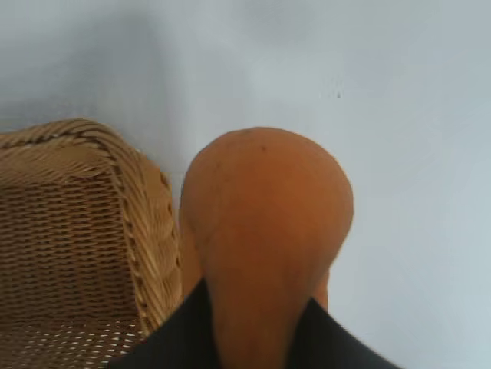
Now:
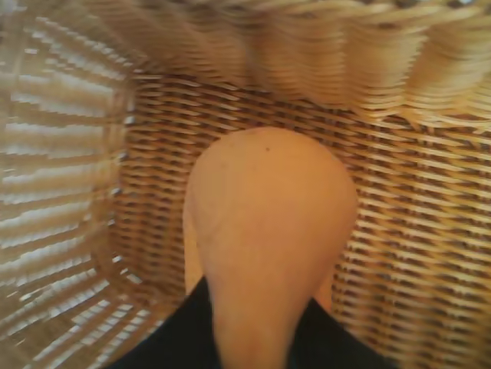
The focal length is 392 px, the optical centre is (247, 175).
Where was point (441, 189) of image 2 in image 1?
[108, 206]
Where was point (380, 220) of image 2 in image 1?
[90, 233]
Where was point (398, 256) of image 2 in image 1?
[104, 249]
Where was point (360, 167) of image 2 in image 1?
[71, 208]
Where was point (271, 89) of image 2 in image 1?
[12, 183]
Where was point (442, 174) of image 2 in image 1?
[106, 197]
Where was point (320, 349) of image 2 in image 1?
on the gripper
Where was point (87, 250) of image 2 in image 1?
out of view
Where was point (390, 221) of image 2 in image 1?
[95, 232]
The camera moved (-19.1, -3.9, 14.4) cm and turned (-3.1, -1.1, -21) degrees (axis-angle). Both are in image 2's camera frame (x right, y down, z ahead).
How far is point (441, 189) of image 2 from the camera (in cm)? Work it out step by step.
In image 1: (108, 206)
Lens distortion: small
With the camera's turn undone = (108, 206) rotated by (3.1, 1.1, 21) degrees = (118, 135)
Disparity in x = 118 − 441 = -323 px
Pixels from centre = 118 − 247 = -129 px
Depth = (focal length × move right − pixels from centre × move ahead) / disparity = (392 × (-19.1) − (-129) × 14.4) / (-323) = (-7487.2 − (-1857.6)) / (-323) = -5629.6 / (-323) = 17.4 cm
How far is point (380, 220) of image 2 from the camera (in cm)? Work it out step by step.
In image 1: (90, 233)
Lens distortion: small
With the camera's turn undone = (90, 233) rotated by (3.1, 1.1, 21) degrees = (92, 154)
Disparity in x = 92 − 380 = -288 px
Pixels from centre = 92 − 247 = -155 px
Depth = (focal length × move right − pixels from centre × move ahead) / disparity = (392 × (-19.1) − (-155) × 14.4) / (-288) = (-7487.2 − (-2232)) / (-288) = -5255.2 / (-288) = 18.2 cm
